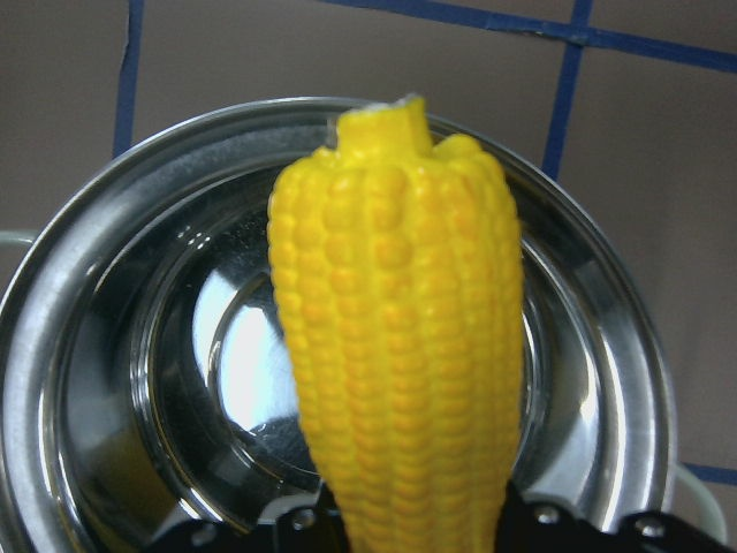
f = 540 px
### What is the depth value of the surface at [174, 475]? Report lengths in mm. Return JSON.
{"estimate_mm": 255}

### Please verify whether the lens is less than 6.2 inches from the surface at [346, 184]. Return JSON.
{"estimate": true}

